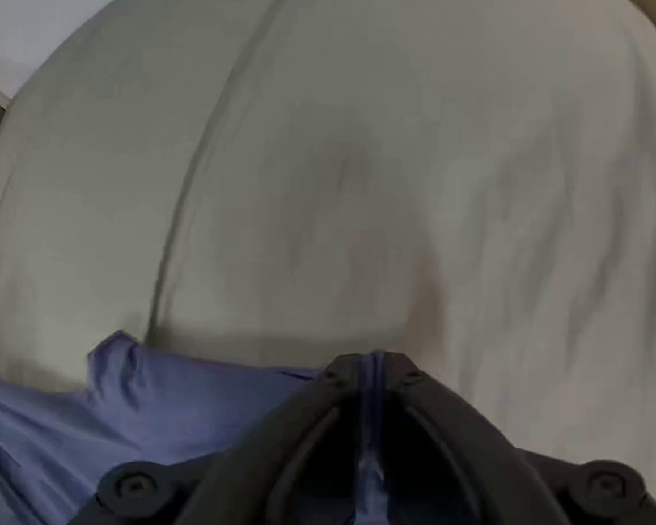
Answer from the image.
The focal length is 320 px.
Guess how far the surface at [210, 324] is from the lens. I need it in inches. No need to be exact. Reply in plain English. The camera is separated from the surface at [210, 324] by 6 inches.
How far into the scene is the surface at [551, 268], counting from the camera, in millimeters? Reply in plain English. The range from the camera to the surface at [551, 268] is 119 millimeters.
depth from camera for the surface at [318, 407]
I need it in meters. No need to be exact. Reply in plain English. The surface at [318, 407] appears at a camera distance of 0.08 meters.
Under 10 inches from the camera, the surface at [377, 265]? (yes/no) Yes.
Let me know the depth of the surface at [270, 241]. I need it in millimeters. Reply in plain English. Seen from the camera, the surface at [270, 241] lies at a depth of 163 millimeters.
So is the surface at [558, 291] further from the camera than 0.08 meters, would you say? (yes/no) Yes.
